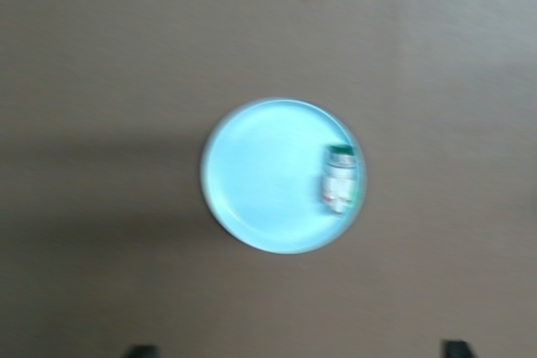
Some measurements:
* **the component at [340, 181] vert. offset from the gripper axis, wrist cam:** 19 millimetres up
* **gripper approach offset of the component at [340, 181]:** 379 millimetres
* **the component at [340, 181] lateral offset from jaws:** 17 millimetres right
